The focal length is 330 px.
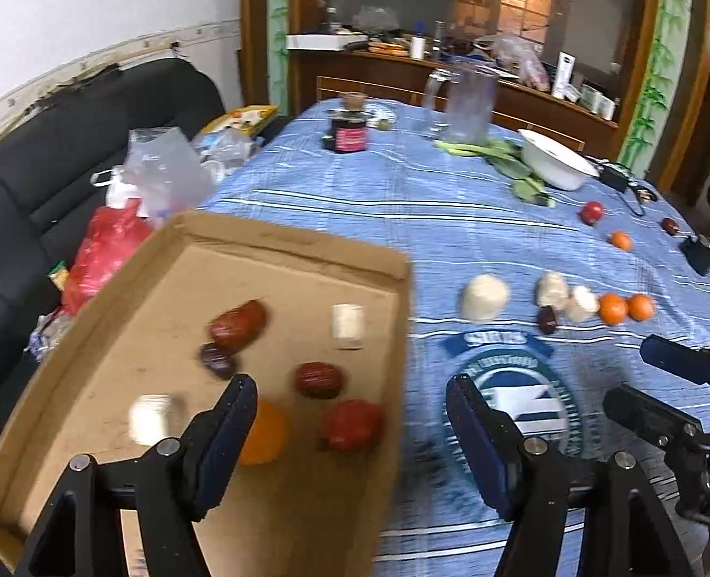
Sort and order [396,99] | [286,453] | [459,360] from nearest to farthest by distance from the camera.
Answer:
1. [286,453]
2. [459,360]
3. [396,99]

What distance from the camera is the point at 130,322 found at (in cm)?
21.0

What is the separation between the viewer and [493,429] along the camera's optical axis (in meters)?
0.08

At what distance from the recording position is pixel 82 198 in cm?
66.4

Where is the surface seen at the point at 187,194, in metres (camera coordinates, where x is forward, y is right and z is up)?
(0.655, -0.373, 0.211)

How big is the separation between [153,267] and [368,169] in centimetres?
26.8

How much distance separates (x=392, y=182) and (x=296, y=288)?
0.580 ft

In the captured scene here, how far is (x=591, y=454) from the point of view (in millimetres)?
171

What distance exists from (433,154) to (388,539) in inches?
19.34

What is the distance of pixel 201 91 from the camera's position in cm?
99.7

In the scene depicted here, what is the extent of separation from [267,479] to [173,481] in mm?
108

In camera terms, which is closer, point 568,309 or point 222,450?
point 222,450

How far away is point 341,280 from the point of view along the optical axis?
27.0 centimetres

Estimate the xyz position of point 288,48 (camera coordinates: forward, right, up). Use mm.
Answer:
(980, -243, 888)

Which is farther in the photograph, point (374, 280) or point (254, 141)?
point (254, 141)

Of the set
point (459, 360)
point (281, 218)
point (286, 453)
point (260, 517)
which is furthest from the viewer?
point (281, 218)

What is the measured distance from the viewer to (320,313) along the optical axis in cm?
24.2

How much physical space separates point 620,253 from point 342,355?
0.35 meters

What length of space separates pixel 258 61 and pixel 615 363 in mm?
1578

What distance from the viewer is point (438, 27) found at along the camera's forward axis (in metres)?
0.86

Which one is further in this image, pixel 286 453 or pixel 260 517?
pixel 286 453

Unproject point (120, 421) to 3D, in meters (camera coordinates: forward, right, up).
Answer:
(0.155, -0.144, -0.082)

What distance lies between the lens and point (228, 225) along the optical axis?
25.8 centimetres
